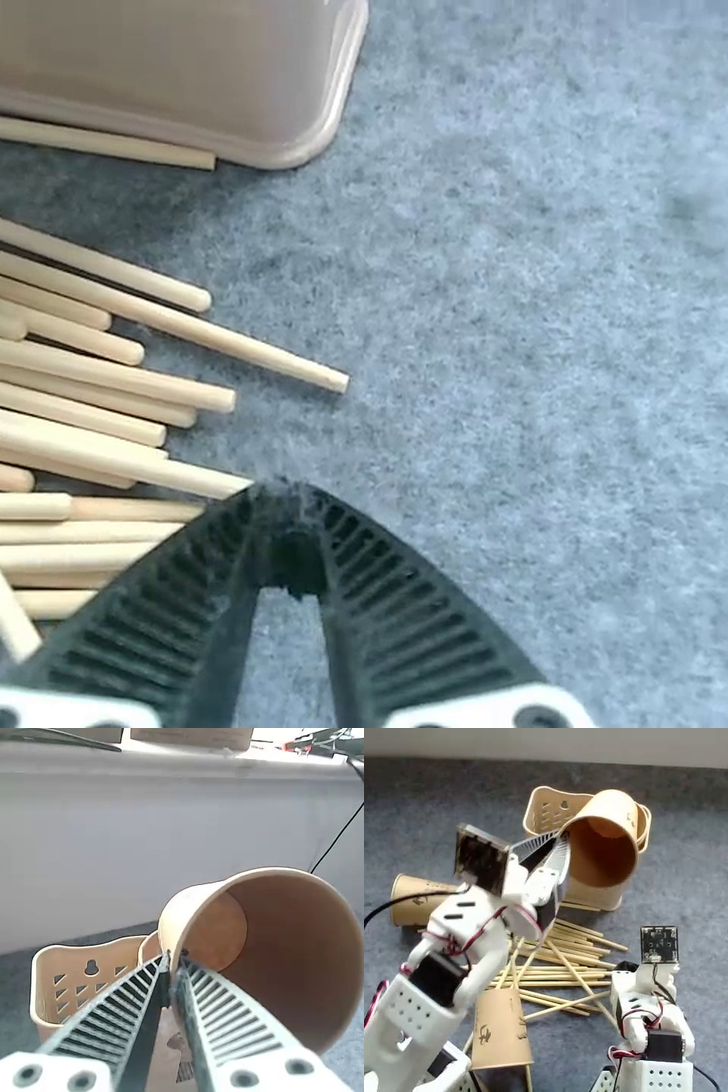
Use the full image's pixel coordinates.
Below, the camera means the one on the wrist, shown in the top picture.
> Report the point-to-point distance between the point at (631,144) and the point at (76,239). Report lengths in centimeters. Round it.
15
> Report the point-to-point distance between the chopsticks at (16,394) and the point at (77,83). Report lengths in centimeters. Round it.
8
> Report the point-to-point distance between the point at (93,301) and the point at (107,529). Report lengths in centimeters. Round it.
6
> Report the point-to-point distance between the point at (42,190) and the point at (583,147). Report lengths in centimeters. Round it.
15
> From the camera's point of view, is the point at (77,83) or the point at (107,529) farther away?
point at (77,83)
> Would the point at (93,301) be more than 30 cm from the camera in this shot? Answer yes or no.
No
